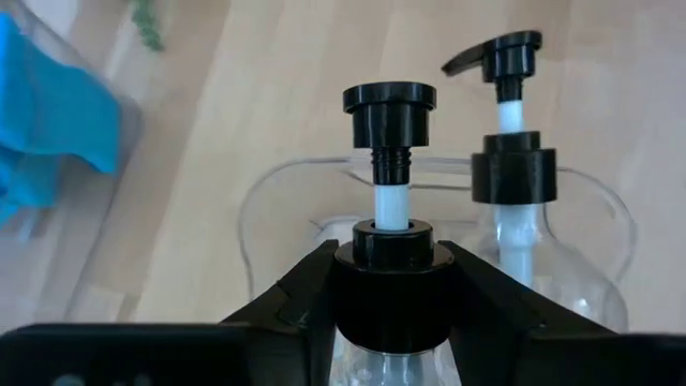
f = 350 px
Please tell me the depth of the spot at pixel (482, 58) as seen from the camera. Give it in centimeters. 13.7 cm
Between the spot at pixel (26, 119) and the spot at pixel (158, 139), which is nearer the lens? the spot at pixel (26, 119)
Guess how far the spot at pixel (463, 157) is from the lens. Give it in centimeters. 27.0 cm
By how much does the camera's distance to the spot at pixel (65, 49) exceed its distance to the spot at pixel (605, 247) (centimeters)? 5.7 cm
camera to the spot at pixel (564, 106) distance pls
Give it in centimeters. 27.3 cm
